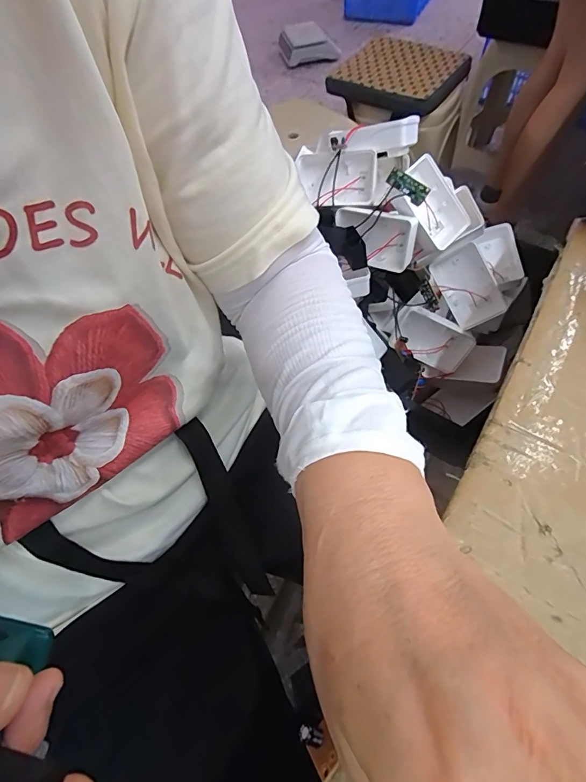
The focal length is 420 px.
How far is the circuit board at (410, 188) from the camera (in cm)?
41.8
